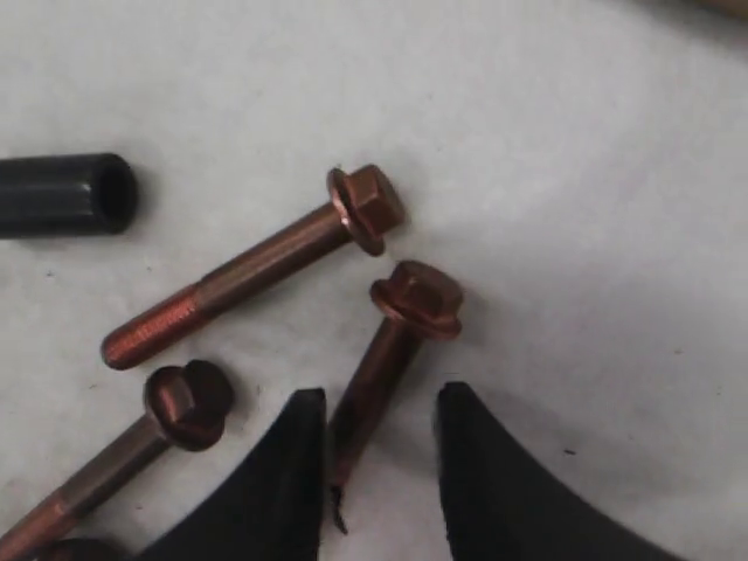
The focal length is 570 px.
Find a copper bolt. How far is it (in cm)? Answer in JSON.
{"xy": [417, 299], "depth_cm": 11.3}
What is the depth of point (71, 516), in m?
0.131
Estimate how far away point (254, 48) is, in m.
0.116
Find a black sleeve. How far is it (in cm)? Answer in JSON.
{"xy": [64, 193], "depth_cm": 11.0}
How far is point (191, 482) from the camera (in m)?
0.133
